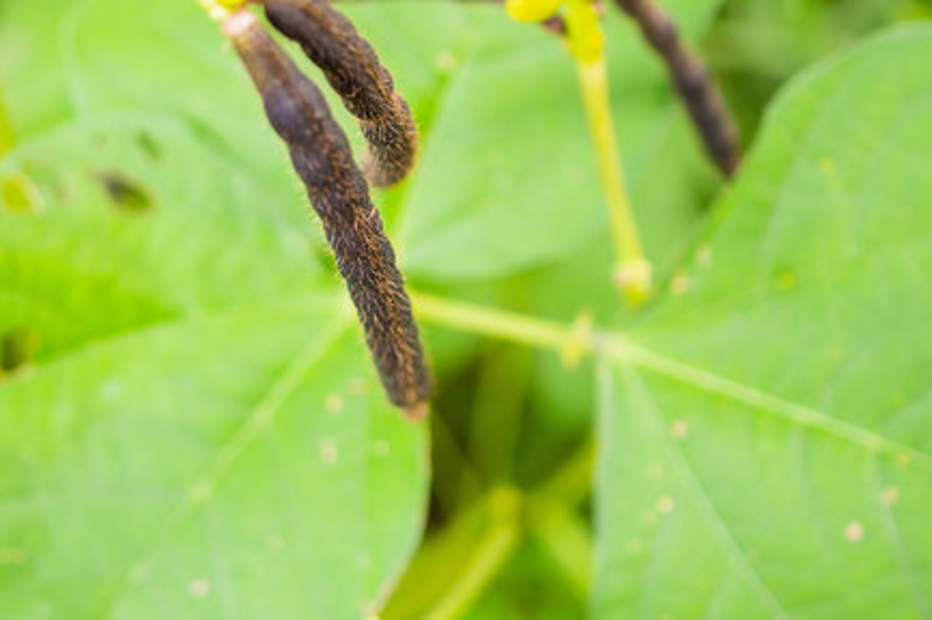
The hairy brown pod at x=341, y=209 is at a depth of 19 cm.
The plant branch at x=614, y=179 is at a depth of 25 cm.
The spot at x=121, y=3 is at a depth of 28 cm.
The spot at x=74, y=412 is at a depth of 25 cm.
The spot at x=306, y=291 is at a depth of 27 cm.
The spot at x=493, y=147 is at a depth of 28 cm.
